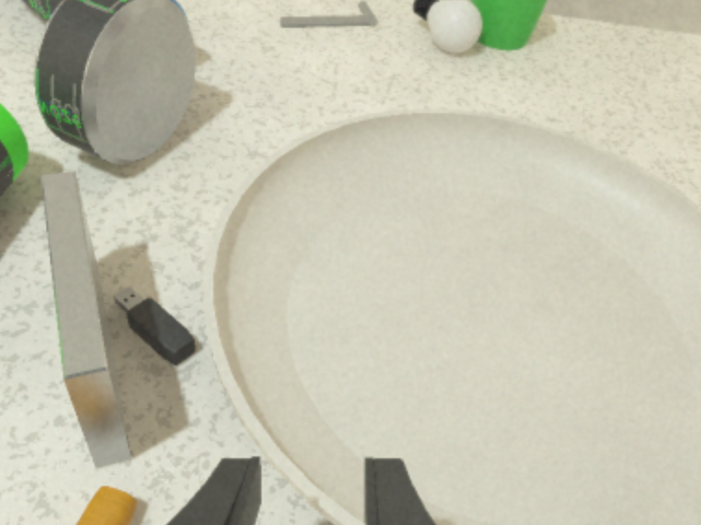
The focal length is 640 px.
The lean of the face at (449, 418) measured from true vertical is 90 deg.
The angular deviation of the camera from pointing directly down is 44 deg.
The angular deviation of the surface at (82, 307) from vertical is 90 deg.
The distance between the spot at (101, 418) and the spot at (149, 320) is 6.2 cm.
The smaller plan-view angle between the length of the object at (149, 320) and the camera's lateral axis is 41 deg.
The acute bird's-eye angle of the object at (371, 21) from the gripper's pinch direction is 18 deg.
